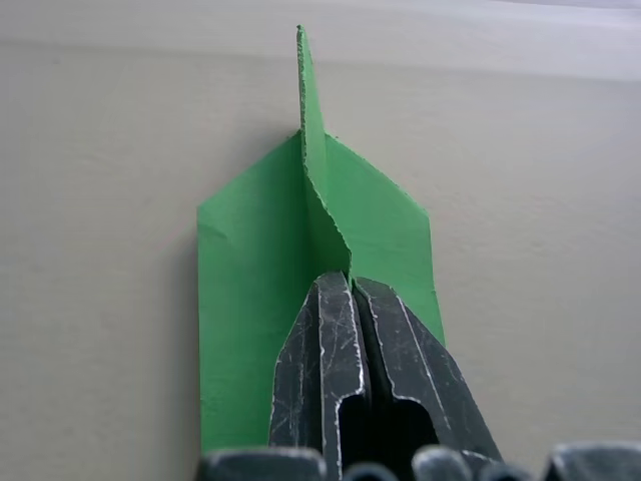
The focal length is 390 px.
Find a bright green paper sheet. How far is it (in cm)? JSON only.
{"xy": [287, 217], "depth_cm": 13.1}
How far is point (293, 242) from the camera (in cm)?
12.6
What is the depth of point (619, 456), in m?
0.041
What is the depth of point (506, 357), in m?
0.119
